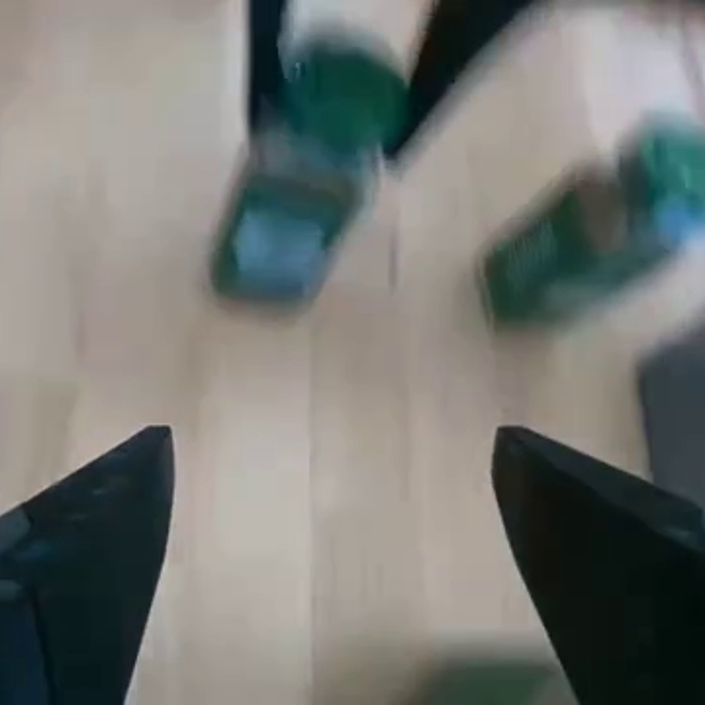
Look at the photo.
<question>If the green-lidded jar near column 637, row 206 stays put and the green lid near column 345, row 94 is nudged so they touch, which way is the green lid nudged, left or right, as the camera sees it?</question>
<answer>right</answer>
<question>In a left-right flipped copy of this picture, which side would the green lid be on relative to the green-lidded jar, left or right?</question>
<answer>right</answer>
